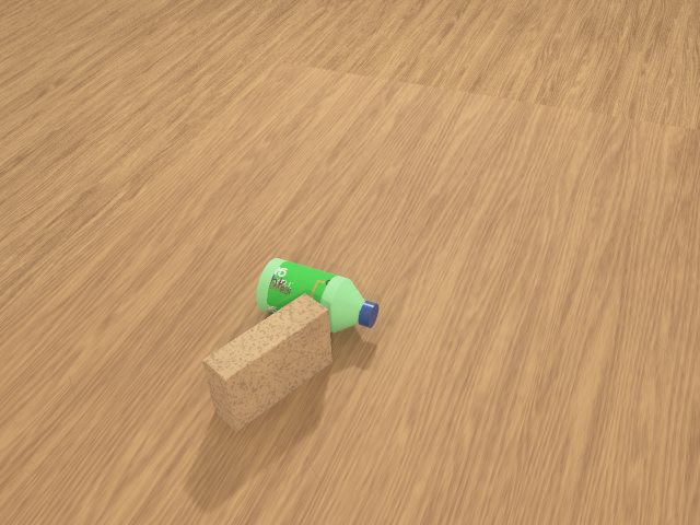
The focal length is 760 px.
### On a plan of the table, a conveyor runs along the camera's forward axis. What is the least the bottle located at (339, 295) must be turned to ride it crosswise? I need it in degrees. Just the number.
25

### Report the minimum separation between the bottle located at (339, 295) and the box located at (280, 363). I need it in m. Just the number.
0.01

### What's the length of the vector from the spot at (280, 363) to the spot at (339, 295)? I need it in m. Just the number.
0.12

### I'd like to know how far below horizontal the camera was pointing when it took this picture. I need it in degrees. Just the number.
41

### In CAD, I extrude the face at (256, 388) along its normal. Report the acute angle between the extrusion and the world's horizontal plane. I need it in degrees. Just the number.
0

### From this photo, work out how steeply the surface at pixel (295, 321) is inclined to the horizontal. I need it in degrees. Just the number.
0

